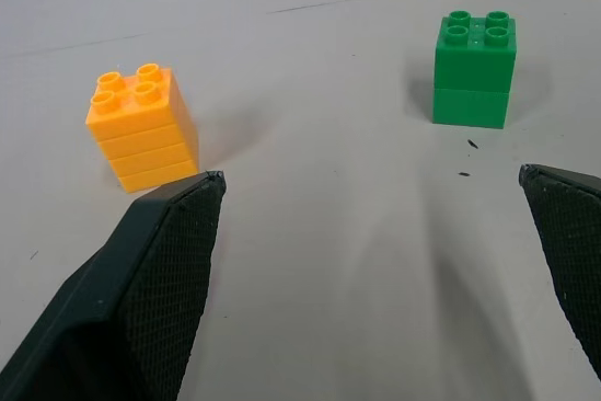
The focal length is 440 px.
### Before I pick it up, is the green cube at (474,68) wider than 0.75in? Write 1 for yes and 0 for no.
1

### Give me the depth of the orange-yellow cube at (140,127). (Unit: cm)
About 16cm from the camera.

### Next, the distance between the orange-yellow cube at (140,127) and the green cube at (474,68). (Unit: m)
~0.13m

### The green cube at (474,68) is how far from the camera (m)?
Maybe 0.17m.

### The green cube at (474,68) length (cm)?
Somewhere around 5cm.

